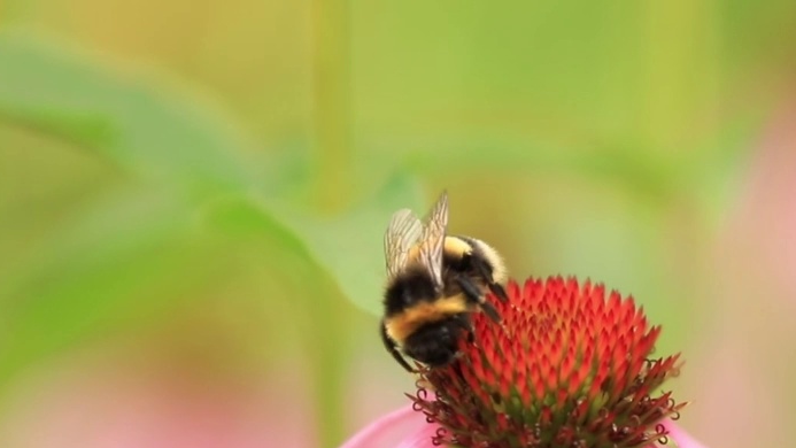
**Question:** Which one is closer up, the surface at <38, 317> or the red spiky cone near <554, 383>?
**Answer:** red spiky cone near <554, 383>

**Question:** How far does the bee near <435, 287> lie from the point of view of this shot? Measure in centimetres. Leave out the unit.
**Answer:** 27.5

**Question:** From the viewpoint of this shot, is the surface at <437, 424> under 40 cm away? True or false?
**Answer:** true

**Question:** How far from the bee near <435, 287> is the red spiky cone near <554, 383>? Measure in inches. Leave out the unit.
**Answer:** 0.8

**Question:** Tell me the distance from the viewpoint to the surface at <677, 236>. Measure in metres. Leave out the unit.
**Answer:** 0.408

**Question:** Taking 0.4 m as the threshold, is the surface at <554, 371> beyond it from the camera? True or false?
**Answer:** false

